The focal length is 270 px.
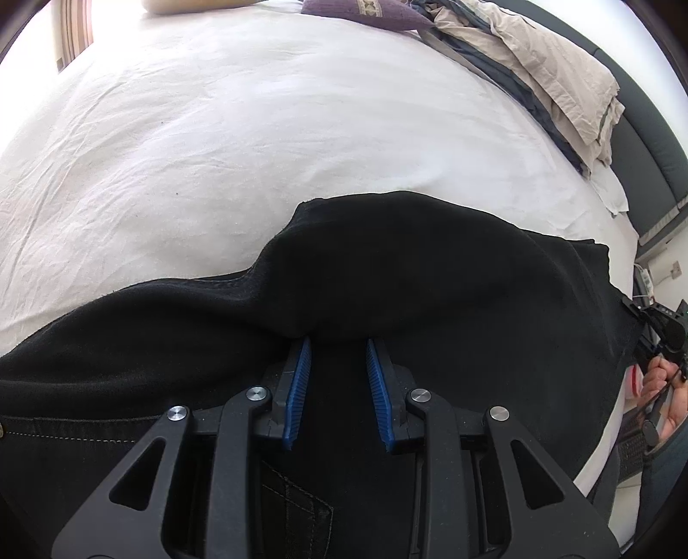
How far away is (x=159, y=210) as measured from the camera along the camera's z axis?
130mm

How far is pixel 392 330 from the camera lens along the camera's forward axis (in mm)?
138

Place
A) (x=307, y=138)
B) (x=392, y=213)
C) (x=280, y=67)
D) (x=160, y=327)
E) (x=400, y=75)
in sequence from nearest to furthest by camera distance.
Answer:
(x=160, y=327), (x=392, y=213), (x=307, y=138), (x=280, y=67), (x=400, y=75)

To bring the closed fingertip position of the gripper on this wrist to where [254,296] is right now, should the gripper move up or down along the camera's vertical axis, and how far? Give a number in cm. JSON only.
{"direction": "up", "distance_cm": 2.8}

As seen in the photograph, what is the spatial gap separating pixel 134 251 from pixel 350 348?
0.440 ft

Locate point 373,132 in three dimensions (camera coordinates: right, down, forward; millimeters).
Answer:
(32, -143, 225)

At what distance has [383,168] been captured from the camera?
0.669ft

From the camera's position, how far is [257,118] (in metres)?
0.188

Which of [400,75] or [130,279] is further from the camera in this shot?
[400,75]

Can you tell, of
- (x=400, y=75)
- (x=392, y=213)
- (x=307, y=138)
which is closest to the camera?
(x=392, y=213)

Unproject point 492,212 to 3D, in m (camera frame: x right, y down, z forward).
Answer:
(0.157, -0.071, 0.234)

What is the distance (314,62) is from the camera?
0.281m

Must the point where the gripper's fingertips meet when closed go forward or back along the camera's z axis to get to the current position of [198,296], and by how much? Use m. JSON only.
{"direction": "back", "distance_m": 0.023}

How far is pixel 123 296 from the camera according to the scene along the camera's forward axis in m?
0.097

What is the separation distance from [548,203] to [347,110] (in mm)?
344

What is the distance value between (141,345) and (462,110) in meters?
0.514

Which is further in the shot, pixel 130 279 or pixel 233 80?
pixel 233 80

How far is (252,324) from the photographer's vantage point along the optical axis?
11.6 cm

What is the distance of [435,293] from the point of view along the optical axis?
0.145m

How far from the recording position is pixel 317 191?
172 mm

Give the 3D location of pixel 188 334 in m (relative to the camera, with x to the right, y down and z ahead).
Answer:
(-0.071, 0.025, 0.108)

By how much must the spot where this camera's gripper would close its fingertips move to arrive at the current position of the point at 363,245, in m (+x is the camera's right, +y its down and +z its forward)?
(0.012, -0.053, 0.003)

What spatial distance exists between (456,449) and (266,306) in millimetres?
94

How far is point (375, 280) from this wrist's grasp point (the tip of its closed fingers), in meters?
0.040

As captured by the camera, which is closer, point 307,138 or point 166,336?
point 166,336

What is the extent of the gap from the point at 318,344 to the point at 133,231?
129 millimetres

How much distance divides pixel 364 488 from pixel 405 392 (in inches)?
2.72
